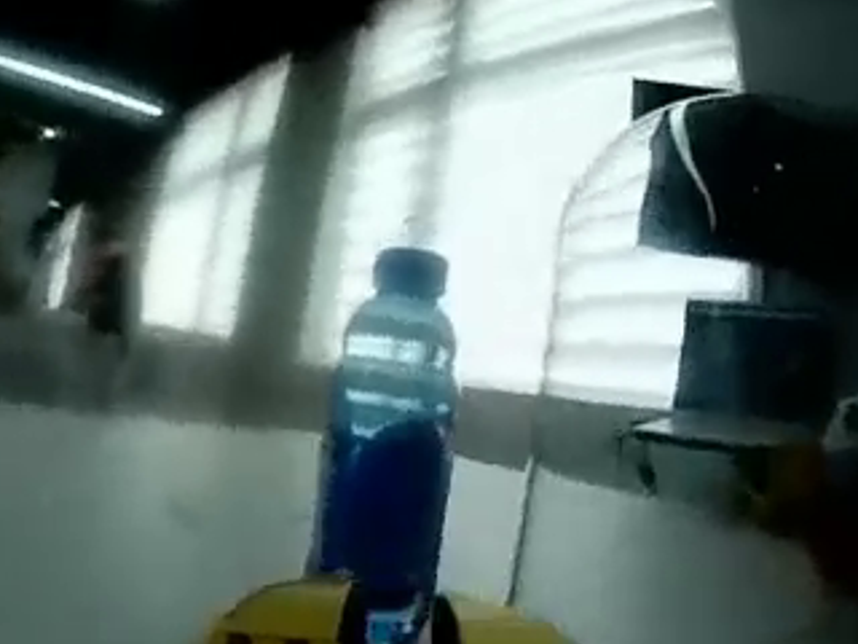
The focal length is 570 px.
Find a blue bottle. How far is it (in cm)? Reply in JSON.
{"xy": [392, 398], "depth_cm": 27.0}
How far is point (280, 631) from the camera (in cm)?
8.6
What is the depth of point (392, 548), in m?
0.271
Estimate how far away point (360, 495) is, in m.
0.274
